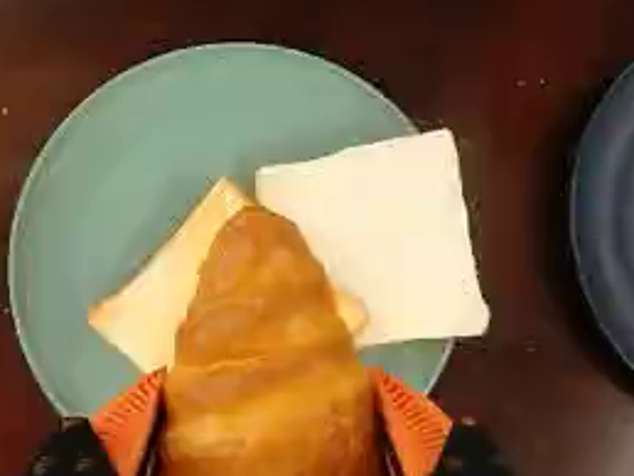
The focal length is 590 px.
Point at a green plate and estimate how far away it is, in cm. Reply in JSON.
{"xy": [111, 155], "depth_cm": 34.4}
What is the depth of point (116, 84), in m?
0.339
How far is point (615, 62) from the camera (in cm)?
36.3
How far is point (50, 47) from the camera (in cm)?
35.8
